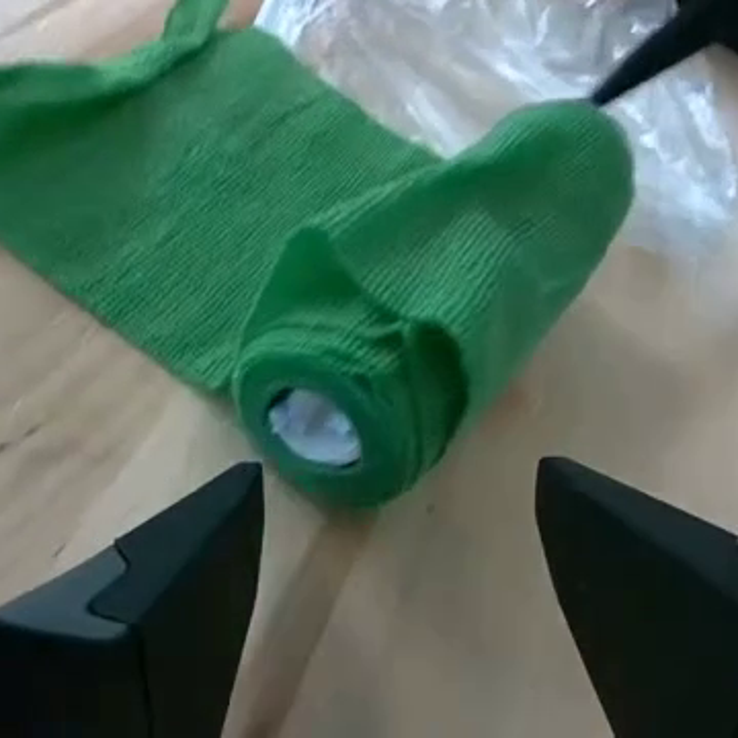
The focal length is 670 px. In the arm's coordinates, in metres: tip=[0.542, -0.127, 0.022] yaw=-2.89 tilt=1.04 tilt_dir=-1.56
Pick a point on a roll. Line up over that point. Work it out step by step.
Roll: pixel (441, 326)
Spot straight below the gripper: (393, 489)
Gap right in the image ≈ -0.002 m
Gap up in the image ≈ 0.017 m
Image right, in the arm's axes = (cos(yaw), sin(yaw)) = (cos(-2.89), sin(-2.89)) = (-0.969, -0.249)
Image up, in the arm's axes = (-sin(yaw), cos(yaw)) = (0.249, -0.969)
Move = gap right × image right + gap up × image up = -0.002 × (-0.969, -0.249) + 0.017 × (0.249, -0.969) = (0.006, -0.016) m
Target = tip + move = (0.542, -0.127) + (0.006, -0.016) = (0.548, -0.143) m
Distance to move = √(0.006² + (-0.016)²) = 0.017 m
Lined up before the move (within 0.02 m)? 0.017 < 0.02, so yes
